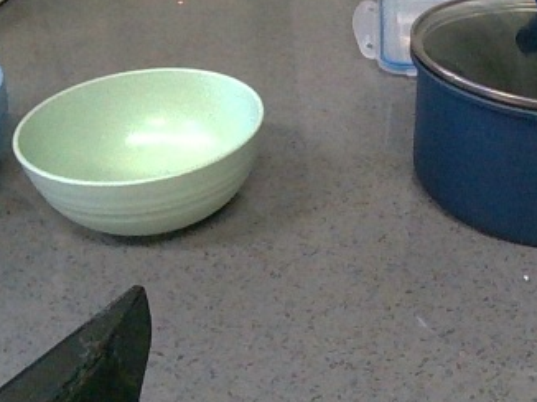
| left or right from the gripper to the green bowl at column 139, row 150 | left |
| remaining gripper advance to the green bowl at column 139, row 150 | 29 cm |
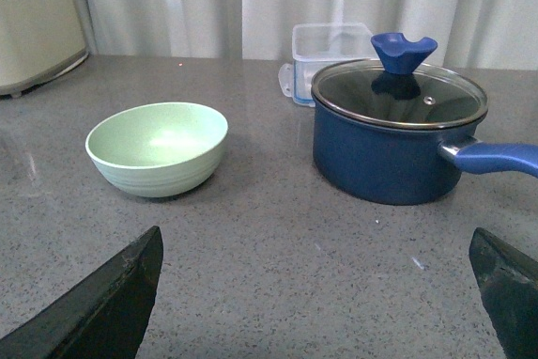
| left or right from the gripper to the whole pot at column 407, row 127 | right |
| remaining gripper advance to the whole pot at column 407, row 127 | 20 cm |
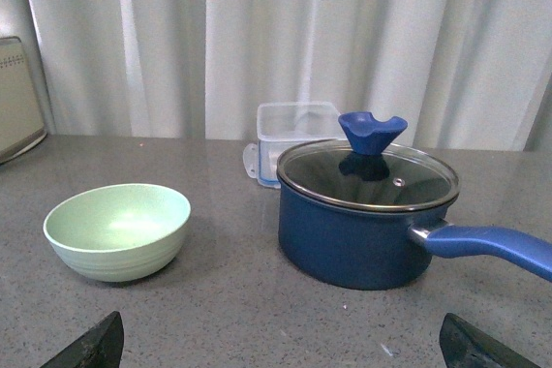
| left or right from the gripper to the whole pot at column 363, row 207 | right |
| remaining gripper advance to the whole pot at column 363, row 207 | 20 cm |
